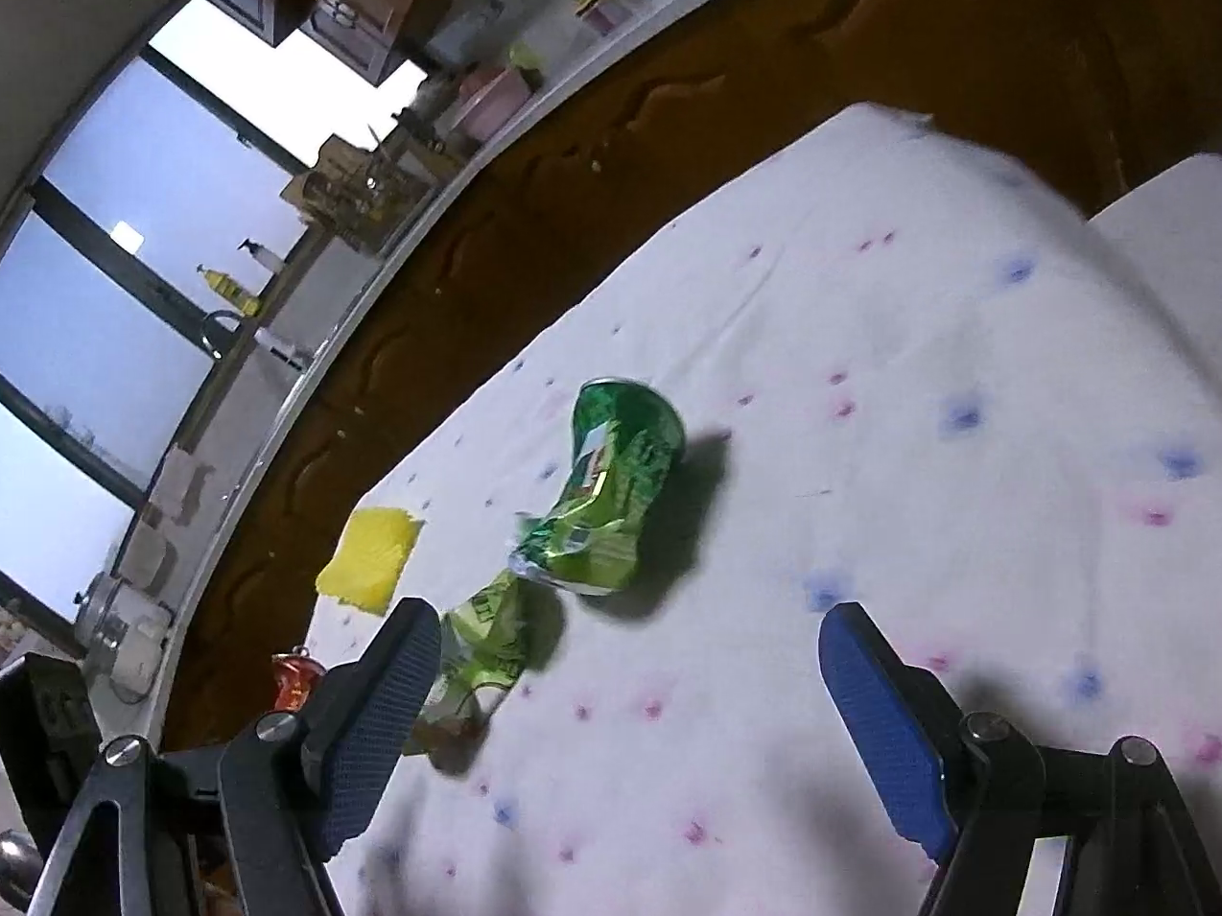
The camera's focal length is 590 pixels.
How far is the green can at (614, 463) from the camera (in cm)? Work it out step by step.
Actual size ≈ 8.6 cm
Edge pixels: (563, 587), (647, 386)
Apparent size = sqrt((647 - 563)^2 + (587 - 386)^2) = 218 px
Distance from the camera = focal length * actual size / apparent size = 590 * 8.6 / 218 = 23.3 cm
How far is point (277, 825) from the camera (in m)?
0.053
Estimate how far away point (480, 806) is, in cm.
22.3
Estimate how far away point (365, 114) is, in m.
1.746
